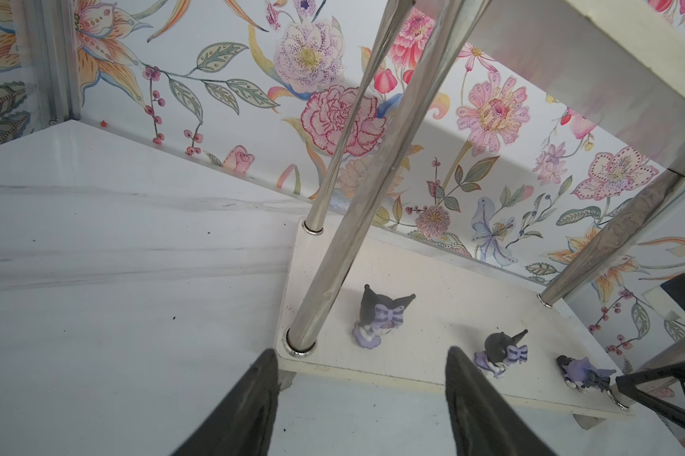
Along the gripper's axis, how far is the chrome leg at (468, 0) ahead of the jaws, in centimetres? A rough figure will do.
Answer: It's 8 centimetres.
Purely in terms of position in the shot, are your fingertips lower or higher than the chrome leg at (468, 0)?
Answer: In the shot, the fingertips appear lower than the chrome leg at (468, 0).
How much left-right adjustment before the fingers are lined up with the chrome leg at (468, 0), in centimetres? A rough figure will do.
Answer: About 5 centimetres to the right.
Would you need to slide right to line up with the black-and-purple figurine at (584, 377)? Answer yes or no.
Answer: yes
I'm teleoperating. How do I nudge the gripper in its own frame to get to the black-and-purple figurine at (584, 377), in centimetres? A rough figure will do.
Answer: Move the gripper 28 centimetres to the right, 24 centimetres down and 15 centimetres forward.
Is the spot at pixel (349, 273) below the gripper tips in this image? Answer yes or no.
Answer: No.
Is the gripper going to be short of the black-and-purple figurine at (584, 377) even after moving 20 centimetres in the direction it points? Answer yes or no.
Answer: no
